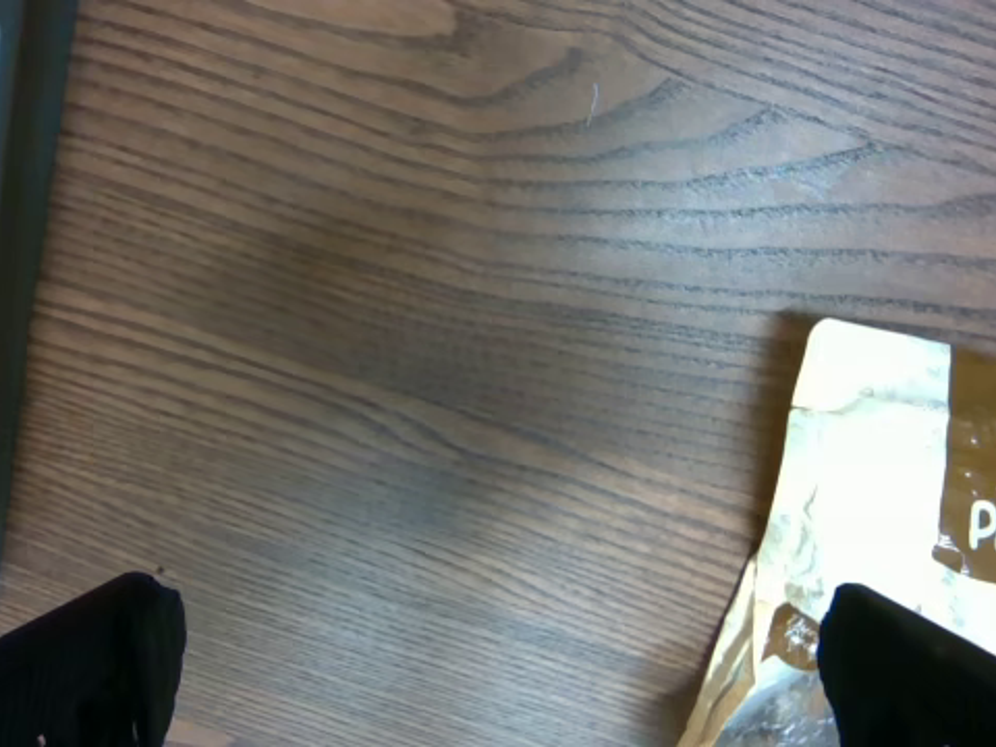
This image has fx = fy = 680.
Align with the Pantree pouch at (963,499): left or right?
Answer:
Going by the photo, right.
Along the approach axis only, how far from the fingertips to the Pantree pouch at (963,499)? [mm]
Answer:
87 millimetres from the fingertips.
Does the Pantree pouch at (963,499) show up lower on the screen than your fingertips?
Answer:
No.
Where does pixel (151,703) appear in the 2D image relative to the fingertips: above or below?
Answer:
Pixel (151,703) appears below the fingertips in the 2D image.
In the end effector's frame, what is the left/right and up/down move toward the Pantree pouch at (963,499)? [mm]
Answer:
It's 136 millimetres right and 45 millimetres down.
